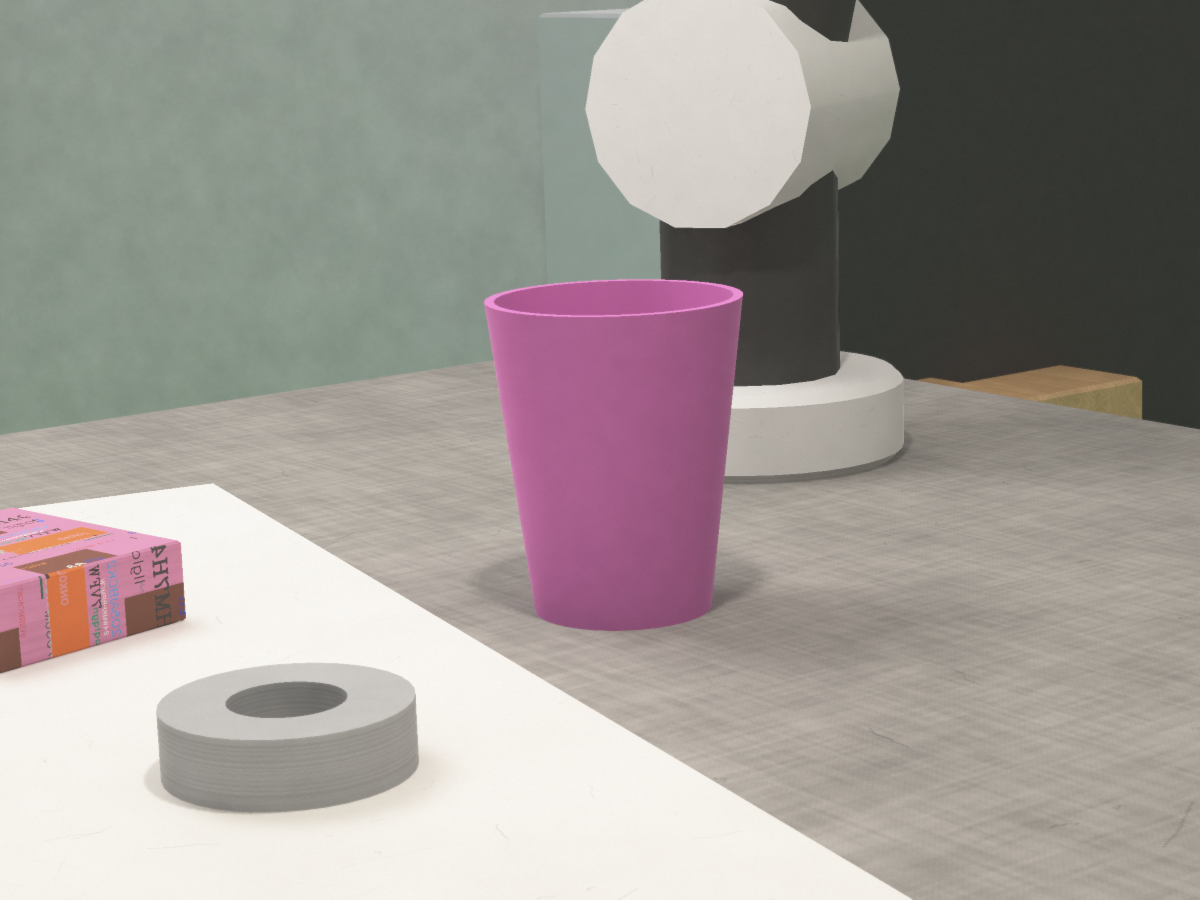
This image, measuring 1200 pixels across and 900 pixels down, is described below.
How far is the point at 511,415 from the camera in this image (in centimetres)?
78.0

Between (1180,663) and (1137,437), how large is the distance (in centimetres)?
33.1

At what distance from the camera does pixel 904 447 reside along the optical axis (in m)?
1.042

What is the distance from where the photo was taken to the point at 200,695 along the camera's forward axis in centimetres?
66.1

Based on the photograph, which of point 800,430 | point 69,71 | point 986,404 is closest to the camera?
point 800,430

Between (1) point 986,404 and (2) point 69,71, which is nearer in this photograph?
(1) point 986,404

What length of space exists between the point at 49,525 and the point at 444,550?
14.2 centimetres

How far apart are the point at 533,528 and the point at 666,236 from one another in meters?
0.255

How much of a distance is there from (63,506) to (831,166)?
13.08 inches

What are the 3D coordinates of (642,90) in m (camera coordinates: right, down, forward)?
(0.017, -0.140, 0.974)

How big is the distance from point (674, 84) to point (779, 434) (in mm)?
142

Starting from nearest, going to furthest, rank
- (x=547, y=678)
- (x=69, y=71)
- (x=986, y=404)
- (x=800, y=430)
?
(x=547, y=678), (x=800, y=430), (x=986, y=404), (x=69, y=71)

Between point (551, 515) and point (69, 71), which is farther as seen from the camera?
point (69, 71)

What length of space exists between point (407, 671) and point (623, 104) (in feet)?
1.038

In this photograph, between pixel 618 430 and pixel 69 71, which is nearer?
pixel 618 430

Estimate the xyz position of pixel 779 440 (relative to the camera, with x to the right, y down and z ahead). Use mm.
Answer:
(70, -4, 976)

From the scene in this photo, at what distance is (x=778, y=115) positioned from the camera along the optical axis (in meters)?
0.951

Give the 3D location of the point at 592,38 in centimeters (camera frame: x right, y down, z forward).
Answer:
(-0.8, -42.1, 255.8)

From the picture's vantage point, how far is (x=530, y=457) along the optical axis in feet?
2.548

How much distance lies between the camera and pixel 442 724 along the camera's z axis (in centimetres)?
69.2

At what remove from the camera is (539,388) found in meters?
0.764

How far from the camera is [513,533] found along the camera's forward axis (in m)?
0.914

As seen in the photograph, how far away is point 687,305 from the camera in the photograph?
2.682 feet
